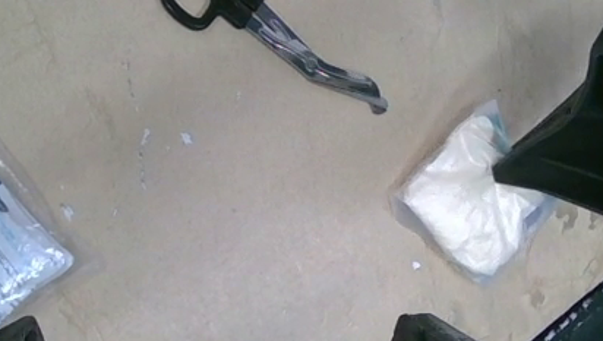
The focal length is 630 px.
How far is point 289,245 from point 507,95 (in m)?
0.190

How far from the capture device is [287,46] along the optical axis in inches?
14.00

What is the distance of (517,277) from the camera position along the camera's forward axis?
43.3 cm

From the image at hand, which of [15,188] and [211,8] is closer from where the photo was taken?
[15,188]

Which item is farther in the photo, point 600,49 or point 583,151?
point 583,151

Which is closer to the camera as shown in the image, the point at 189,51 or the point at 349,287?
the point at 189,51

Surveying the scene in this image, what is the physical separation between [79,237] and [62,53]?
0.089 m

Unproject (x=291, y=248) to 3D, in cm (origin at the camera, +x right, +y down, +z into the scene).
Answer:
(-0.6, 4.4, 35.4)

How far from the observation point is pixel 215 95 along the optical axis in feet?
1.107

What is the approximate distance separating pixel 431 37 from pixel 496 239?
0.135m

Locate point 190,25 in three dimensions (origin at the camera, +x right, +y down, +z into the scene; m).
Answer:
(-0.058, -0.075, 0.331)

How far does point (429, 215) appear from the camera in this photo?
1.302 feet

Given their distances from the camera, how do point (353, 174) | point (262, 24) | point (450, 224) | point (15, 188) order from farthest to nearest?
point (450, 224) > point (353, 174) > point (262, 24) > point (15, 188)

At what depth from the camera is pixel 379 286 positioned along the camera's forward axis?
14.98 inches

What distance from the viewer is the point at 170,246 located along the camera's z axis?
1.053 ft

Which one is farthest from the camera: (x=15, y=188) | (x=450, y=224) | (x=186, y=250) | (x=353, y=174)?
(x=450, y=224)

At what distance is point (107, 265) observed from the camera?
1.002 feet

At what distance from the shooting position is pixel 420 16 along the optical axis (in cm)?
40.4

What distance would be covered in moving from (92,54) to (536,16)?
303 millimetres

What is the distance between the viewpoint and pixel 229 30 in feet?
1.124

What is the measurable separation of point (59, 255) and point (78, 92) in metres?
0.080

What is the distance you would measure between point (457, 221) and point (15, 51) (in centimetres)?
27.2

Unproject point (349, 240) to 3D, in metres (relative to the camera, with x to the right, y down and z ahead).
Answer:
(0.028, 0.042, 0.371)
